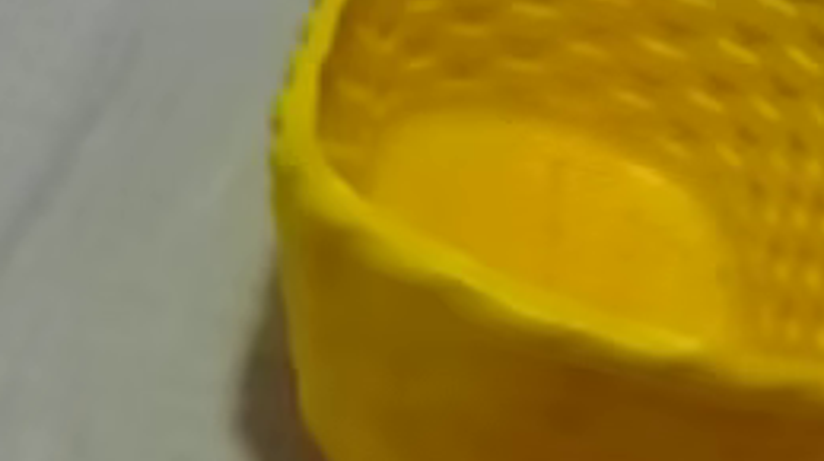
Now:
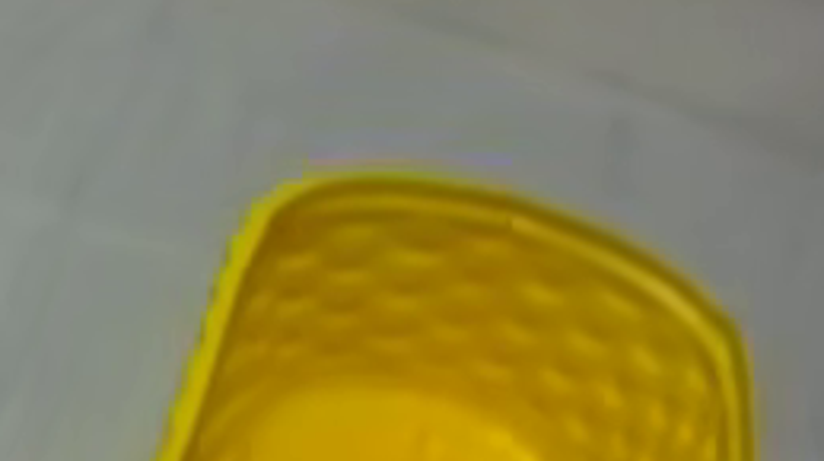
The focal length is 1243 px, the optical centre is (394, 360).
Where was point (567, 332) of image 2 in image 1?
[715, 39]
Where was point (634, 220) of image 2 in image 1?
hidden
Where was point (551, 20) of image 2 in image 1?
out of view
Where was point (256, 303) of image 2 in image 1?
out of view
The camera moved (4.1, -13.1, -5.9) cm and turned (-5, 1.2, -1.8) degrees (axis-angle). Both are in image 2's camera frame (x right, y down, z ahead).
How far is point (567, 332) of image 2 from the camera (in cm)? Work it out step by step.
Match in image 1: (715, 39)
Lens distortion: too large to triangulate
Depth: about 45.2 cm
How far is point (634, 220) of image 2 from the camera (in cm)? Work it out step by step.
Match in image 1: hidden, so can't triangulate
Depth: about 57.7 cm
